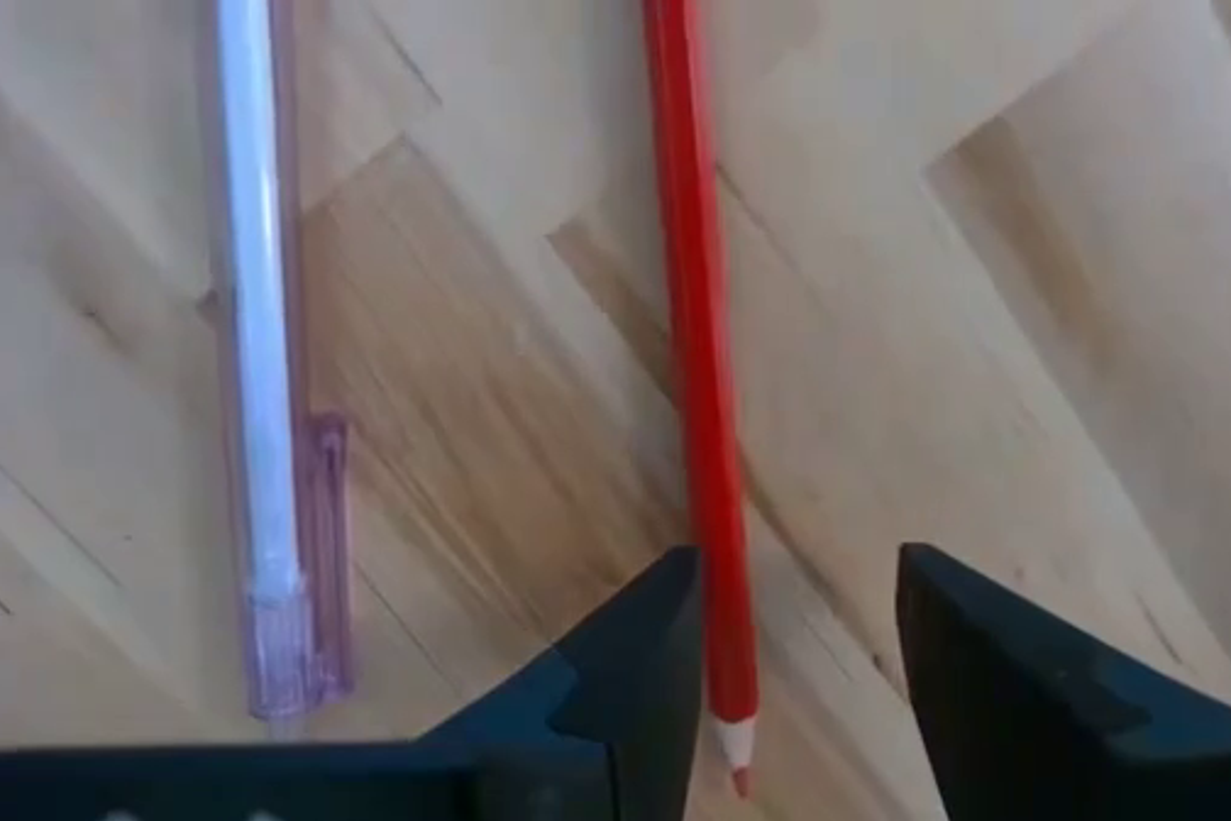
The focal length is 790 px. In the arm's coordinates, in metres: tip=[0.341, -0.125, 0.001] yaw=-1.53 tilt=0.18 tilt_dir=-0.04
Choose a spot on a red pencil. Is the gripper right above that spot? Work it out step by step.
Red pencil: at (692, 367)
Going straight down, the gripper lands at: (804, 552)
Offset right in the image ≈ -0.016 m
Offset up in the image ≈ 0.028 m
Image right, in the arm's axes = (cos(yaw), sin(yaw)) = (cos(-1.53), sin(-1.53)) = (0.041, -0.999)
Image up, in the arm's axes = (-sin(yaw), cos(yaw)) = (0.999, 0.041)
Move = offset right × image right + offset up × image up = -0.016 × (0.041, -0.999) + 0.028 × (0.999, 0.041) = (0.027, 0.017) m
Target = tip + move = (0.341, -0.125) + (0.027, 0.017) = (0.368, -0.108) m
Distance to move = √(0.027² + 0.017²) = 0.032 m
Lined up (within 0.02 m)? 0.032 ≥ 0.02, so no
